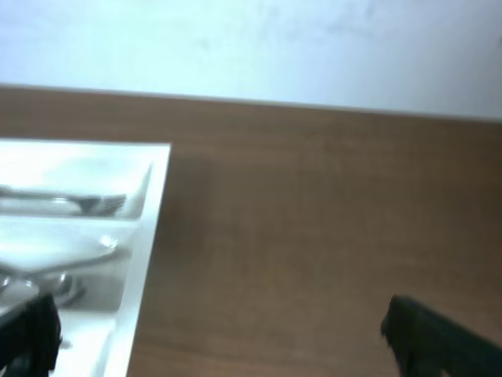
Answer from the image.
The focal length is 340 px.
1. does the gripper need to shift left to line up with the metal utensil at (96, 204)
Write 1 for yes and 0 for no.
1
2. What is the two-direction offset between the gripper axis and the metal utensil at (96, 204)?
left by 0.160 m, down by 0.129 m
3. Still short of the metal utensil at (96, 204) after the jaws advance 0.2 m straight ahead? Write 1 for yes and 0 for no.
1
